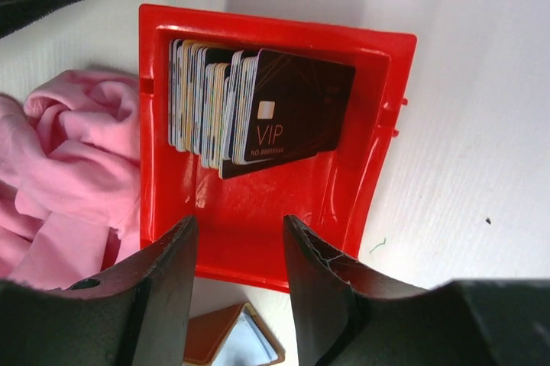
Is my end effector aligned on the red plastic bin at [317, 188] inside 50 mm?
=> no
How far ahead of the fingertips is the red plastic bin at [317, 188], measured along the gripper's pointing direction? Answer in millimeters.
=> 70 mm
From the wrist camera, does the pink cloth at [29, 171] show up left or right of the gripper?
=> left
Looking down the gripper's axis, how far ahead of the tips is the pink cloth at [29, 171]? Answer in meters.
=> 0.045 m
